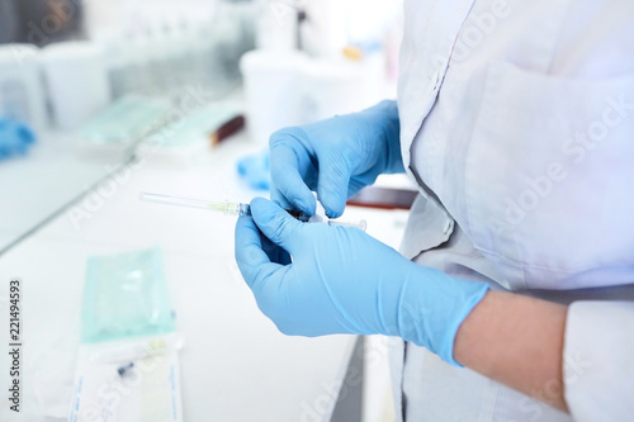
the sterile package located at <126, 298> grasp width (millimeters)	92
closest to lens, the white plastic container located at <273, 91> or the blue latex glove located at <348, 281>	blue latex glove
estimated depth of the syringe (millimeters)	582
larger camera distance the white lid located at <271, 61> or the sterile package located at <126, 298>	white lid
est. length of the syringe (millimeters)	176
